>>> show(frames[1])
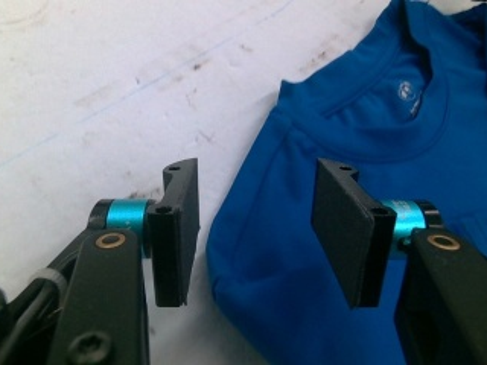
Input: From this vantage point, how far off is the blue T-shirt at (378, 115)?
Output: approximately 6.7 inches
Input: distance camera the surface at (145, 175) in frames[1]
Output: approximately 4.9 inches
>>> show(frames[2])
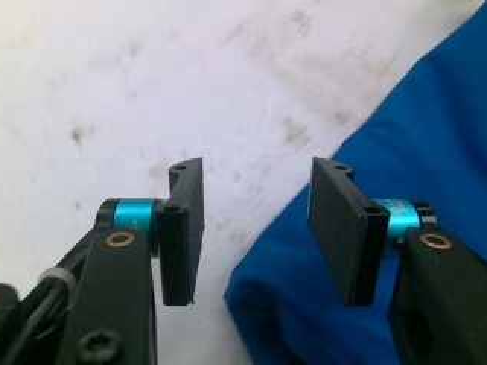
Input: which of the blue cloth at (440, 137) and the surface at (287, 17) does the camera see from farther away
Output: the surface at (287, 17)
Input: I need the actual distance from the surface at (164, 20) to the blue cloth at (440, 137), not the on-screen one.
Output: approximately 7.8 inches
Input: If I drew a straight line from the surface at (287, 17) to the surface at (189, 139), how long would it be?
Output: approximately 5.6 inches
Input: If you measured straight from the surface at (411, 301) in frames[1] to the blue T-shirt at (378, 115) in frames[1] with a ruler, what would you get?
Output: approximately 4.8 inches
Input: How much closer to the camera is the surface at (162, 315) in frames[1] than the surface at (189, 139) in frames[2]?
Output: 2.9 inches
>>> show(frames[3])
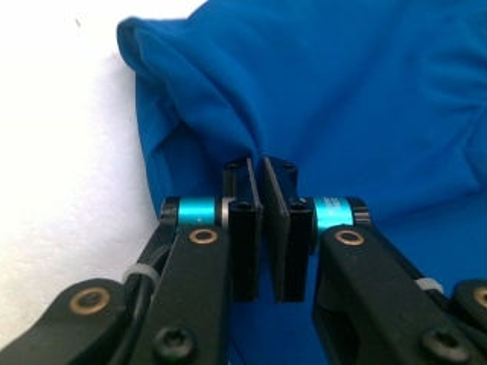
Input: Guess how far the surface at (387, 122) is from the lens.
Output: approximately 5.5 inches
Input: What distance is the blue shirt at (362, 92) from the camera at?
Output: approximately 5.7 inches
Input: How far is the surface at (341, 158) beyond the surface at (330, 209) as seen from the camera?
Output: approximately 1.5 inches
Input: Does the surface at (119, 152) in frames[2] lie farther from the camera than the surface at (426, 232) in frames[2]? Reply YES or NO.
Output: YES
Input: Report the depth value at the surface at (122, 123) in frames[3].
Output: approximately 5.1 inches
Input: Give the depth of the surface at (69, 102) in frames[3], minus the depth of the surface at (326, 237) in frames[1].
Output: 1.4 inches
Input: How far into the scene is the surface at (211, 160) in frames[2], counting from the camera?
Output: approximately 6.7 inches
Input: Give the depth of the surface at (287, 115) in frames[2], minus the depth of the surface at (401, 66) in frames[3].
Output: 1.4 inches
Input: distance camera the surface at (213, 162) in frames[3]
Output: approximately 4.5 inches
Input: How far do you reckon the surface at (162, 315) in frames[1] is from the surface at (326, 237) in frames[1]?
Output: approximately 2.2 inches
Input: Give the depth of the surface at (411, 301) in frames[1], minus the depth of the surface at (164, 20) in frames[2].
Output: -6.8 inches
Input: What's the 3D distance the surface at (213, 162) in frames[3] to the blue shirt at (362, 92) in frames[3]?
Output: approximately 3.0 inches
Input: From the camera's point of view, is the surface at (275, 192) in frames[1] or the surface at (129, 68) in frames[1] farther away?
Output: the surface at (129, 68) in frames[1]
